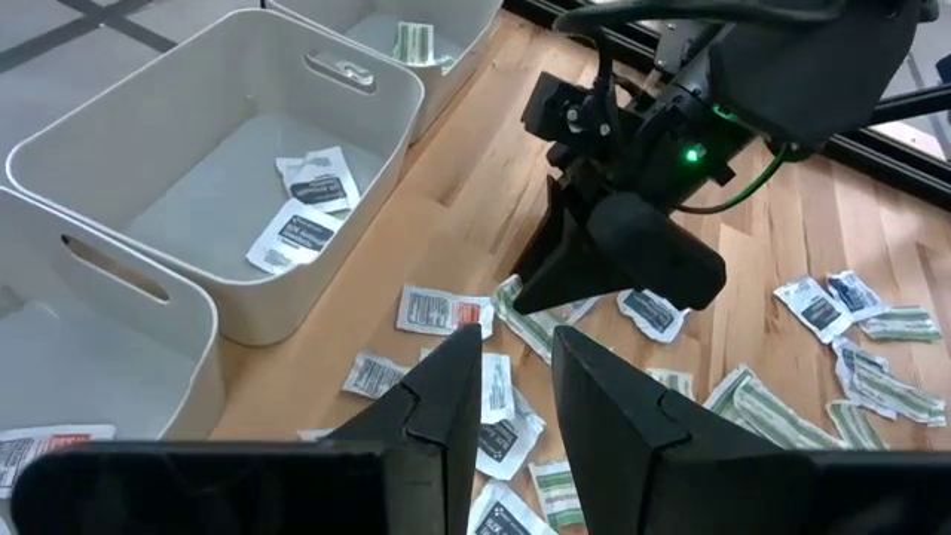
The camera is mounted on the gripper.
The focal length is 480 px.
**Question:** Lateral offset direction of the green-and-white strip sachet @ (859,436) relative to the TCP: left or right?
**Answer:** Right.

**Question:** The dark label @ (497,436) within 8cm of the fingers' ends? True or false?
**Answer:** false

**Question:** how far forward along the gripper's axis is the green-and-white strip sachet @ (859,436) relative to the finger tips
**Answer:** I'd say 0.185m.

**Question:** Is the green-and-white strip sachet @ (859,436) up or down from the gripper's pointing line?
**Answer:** It's down in the gripper's frame.

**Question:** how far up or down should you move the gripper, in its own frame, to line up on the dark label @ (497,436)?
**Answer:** The gripper should go 0.127m down.

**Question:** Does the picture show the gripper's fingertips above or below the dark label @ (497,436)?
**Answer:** The gripper's fingertips appear above the dark label @ (497,436) in the picture.

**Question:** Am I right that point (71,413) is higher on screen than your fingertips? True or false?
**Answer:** False.

